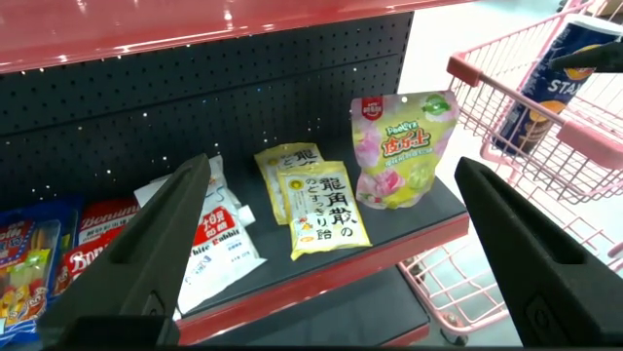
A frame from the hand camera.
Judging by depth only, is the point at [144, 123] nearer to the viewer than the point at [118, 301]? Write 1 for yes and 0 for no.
0
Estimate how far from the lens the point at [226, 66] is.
21.4 inches
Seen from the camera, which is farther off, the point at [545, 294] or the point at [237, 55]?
the point at [237, 55]
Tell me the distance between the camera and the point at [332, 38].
23.0 inches
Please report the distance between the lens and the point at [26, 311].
16.9 inches
